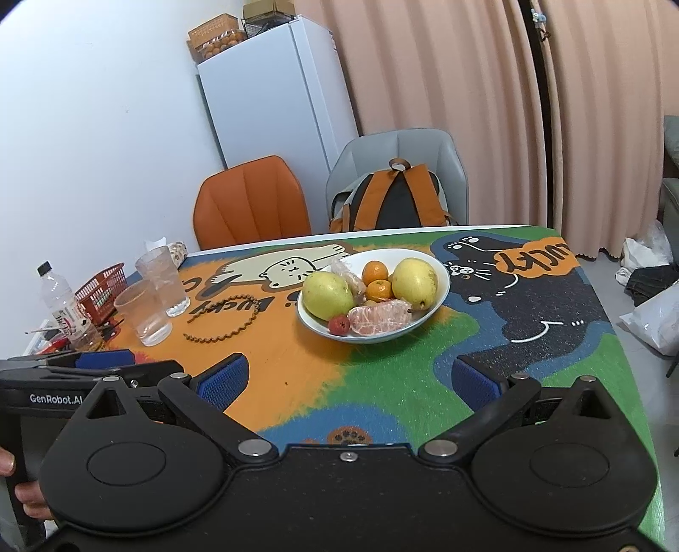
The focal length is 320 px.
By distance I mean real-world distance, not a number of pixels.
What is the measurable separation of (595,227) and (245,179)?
1880mm

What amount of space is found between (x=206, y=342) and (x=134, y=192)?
805 mm

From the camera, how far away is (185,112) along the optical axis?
3.607 ft

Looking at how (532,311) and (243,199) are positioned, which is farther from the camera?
(243,199)

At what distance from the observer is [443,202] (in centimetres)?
85.3

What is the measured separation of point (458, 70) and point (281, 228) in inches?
45.27

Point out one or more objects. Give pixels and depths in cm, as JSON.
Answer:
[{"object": "cartoon-printed table mat", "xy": [382, 361], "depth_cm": 35.9}, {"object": "small oranges", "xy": [375, 271], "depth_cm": 45.1}]

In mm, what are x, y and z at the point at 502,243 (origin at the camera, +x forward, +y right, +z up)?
(517, 276, 65)

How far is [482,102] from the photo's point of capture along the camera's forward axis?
4.231ft

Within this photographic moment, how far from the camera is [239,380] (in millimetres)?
118

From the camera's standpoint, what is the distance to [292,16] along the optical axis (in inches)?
40.24

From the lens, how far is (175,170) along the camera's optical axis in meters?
1.087

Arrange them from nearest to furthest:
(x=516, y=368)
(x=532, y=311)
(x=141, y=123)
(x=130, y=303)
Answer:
(x=516, y=368)
(x=532, y=311)
(x=130, y=303)
(x=141, y=123)

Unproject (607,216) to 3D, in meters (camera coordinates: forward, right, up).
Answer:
(1.354, 1.513, 0.371)

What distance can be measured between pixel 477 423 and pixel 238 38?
59.72 inches

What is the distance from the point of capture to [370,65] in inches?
53.13

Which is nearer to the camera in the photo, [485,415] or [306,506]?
[306,506]

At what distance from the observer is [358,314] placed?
1.257ft
